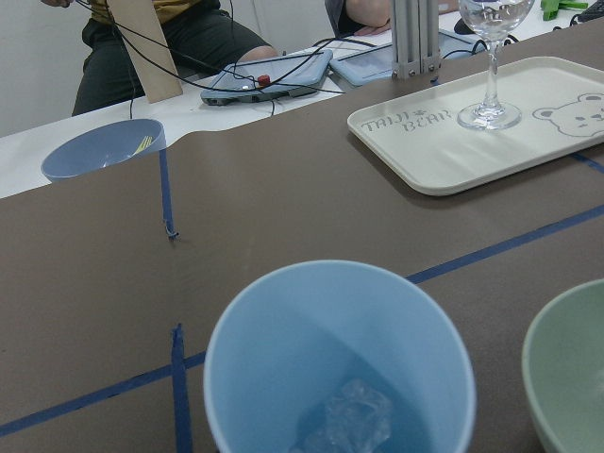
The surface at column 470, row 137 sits 48 cm from the camera.
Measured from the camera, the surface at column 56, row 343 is 36 cm away.
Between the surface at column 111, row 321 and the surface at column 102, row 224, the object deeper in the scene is the surface at column 102, row 224.
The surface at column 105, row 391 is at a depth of 31 cm.
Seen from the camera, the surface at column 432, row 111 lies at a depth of 55 cm.
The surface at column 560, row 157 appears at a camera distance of 42 cm.
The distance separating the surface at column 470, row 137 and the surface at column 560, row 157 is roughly 9 cm.
